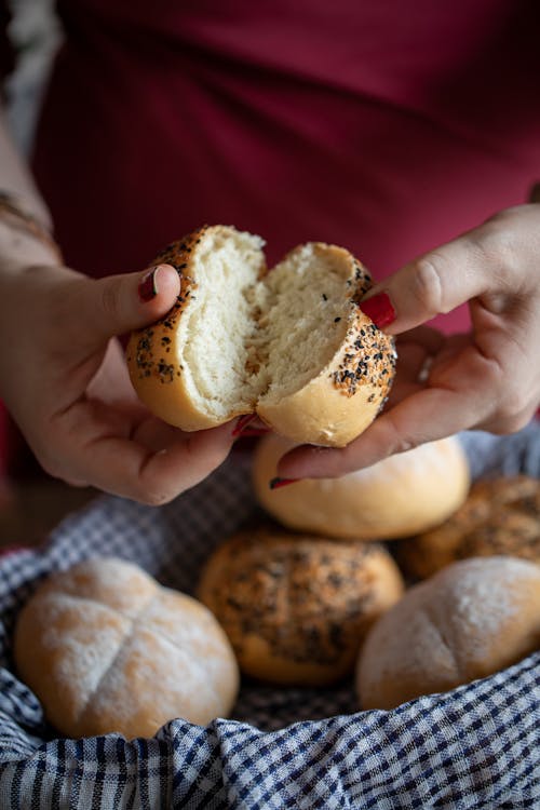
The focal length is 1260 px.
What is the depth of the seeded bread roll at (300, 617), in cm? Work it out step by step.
Edges: (197, 591), (403, 591)
Real span: about 8.8 cm
Span in the image = 403 - 197 = 206 px
Depth = focal length * real span / span in the image = 1260 * 8.8 / 206 = 53.8 cm
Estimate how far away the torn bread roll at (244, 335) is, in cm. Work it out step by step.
Edges: (126, 348), (396, 350)
Real span: about 9.6 cm
Span in the image = sqrt((396 - 126)^2 + (350 - 348)^2) = 270 px
Depth = focal length * real span / span in the image = 1260 * 9.6 / 270 = 44.8 cm
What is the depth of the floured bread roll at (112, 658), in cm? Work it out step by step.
Edges: (14, 655), (235, 657)
Real span: about 8.7 cm
Span in the image = sqrt((235 - 14)^2 + (657 - 655)^2) = 221 px
Depth = focal length * real span / span in the image = 1260 * 8.7 / 221 = 49.6 cm
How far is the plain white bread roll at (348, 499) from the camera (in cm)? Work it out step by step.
Edges: (253, 486), (469, 487)
Real span: about 9.6 cm
Span in the image = sqrt((469 - 253)^2 + (487 - 486)^2) = 216 px
Depth = focal length * real span / span in the image = 1260 * 9.6 / 216 = 56.0 cm
